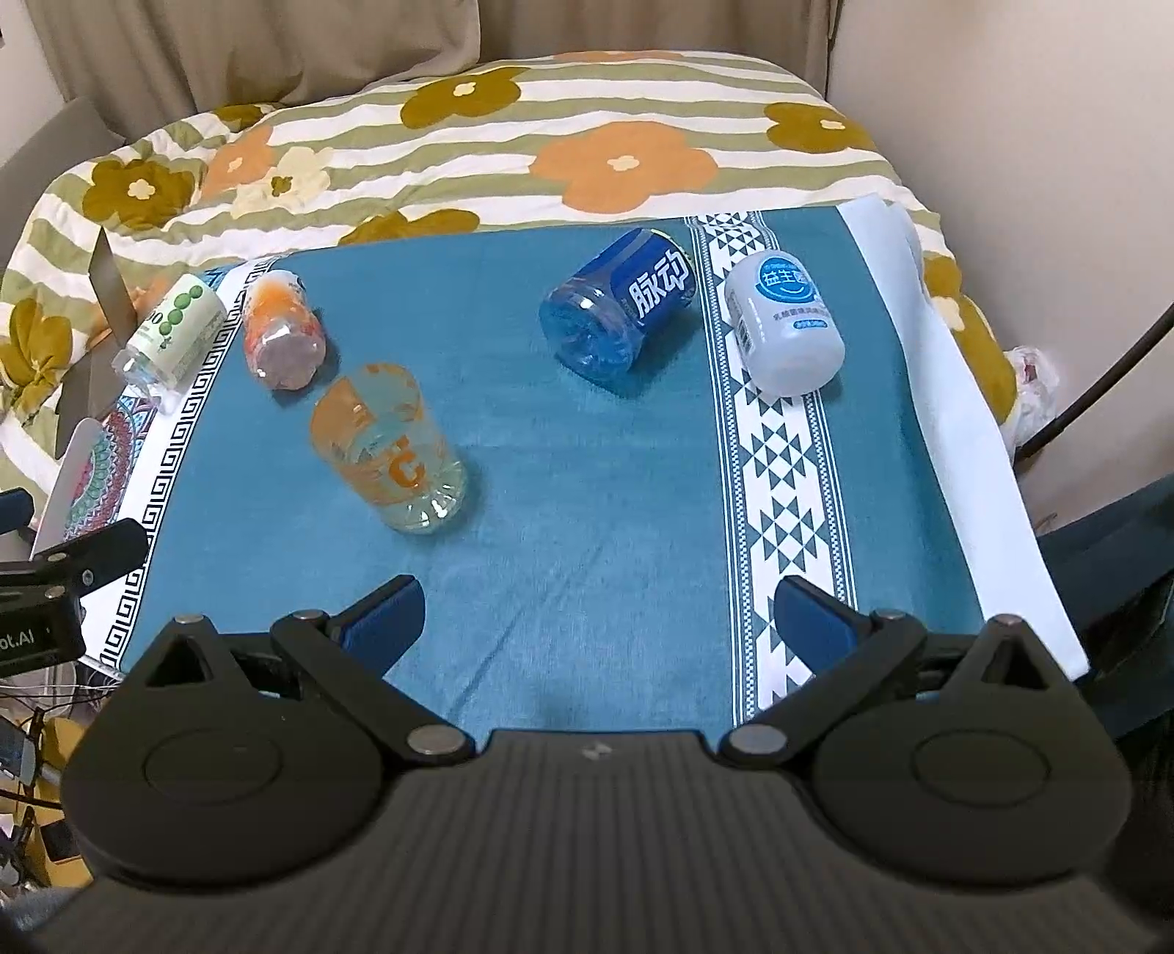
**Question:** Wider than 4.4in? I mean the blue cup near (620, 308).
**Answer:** No.

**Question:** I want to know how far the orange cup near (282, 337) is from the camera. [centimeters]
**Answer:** 31.8cm.

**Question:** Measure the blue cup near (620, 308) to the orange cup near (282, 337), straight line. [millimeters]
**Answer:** 223mm.

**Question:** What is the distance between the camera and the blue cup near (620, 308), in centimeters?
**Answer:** 29.9cm.

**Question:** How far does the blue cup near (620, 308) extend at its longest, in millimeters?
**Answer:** 103mm.

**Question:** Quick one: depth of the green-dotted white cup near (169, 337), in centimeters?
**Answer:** 34.0cm.

